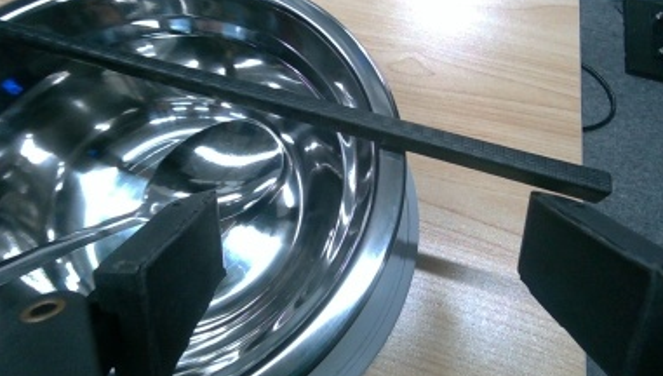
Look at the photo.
Question: From this vantage point, how far off is the surface at column 573, row 120?
Answer: 16 cm.

Question: Is the camera closer to the surface at column 547, row 369 than to the thin black stick at column 317, row 112? Write 1 for yes and 0 for no.
Answer: 0

Question: Distance of the thin black stick at column 317, row 112 relative to the surface at column 535, row 354?
Answer: 10 cm.

